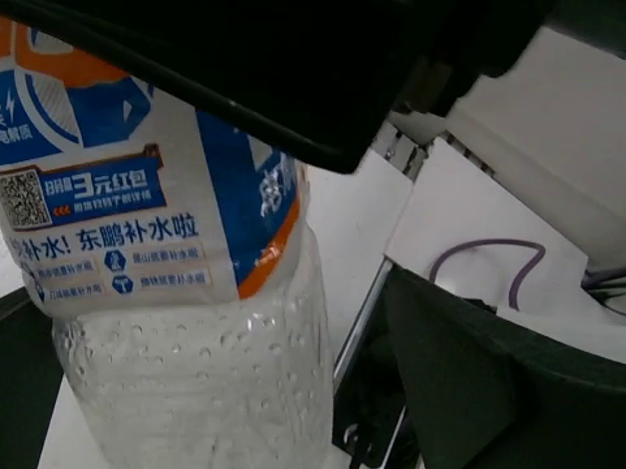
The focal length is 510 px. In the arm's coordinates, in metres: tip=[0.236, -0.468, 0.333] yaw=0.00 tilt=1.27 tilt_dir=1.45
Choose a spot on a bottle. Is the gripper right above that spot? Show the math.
Bottle: at (159, 236)
Where the gripper would land: (106, 367)
Offset right in the image ≈ -0.031 m (measured in the arm's xy plane; from this camera angle, the point appears right of the landing spot)
Offset up in the image ≈ -0.007 m (measured in the arm's xy plane; from this camera angle, the point appears above the landing spot)
Image right, in the arm's axes = (cos(yaw), sin(yaw)) = (cos(0.00), sin(0.00)) = (1.000, 0.000)
Image up, in the arm's axes = (-sin(yaw), cos(yaw)) = (0.000, 1.000)
Move = offset right · image right + offset up · image up = -0.031 · (1.000, 0.000) + (-0.007) · (0.000, 1.000) = (-0.031, -0.007) m
Target = tip + move = (0.236, -0.468) + (-0.031, -0.007) = (0.205, -0.475) m
Distance to move = √((-0.031)² + (-0.007)²) = 0.032 m
Lined up (within 0.02 m)? 0.032 ≥ 0.02, so no
